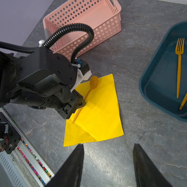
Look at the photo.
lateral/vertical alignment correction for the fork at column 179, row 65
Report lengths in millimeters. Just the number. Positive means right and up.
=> (220, 8)
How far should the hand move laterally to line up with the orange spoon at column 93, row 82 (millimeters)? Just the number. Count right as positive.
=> -49
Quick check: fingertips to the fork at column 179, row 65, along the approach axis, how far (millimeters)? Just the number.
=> 253
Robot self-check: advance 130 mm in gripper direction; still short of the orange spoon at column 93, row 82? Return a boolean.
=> True
